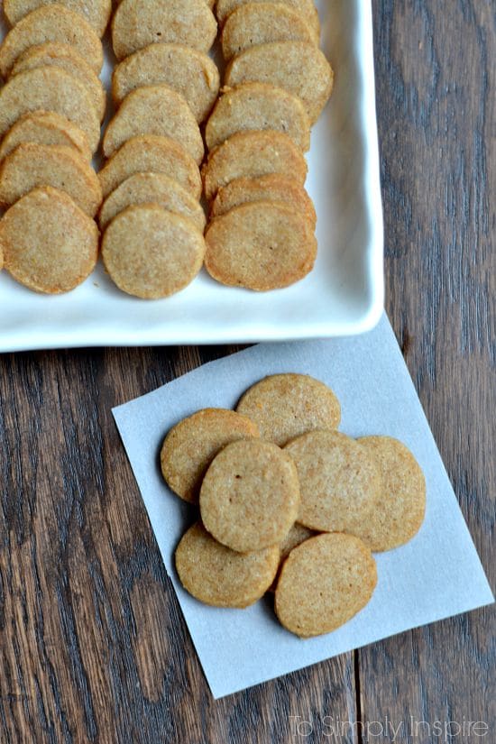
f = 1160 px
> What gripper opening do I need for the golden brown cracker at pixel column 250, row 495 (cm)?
roughly 3.8 cm
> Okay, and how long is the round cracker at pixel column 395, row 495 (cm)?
4.3 cm or so.
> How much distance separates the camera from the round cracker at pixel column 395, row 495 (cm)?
Its depth is about 46.4 cm.
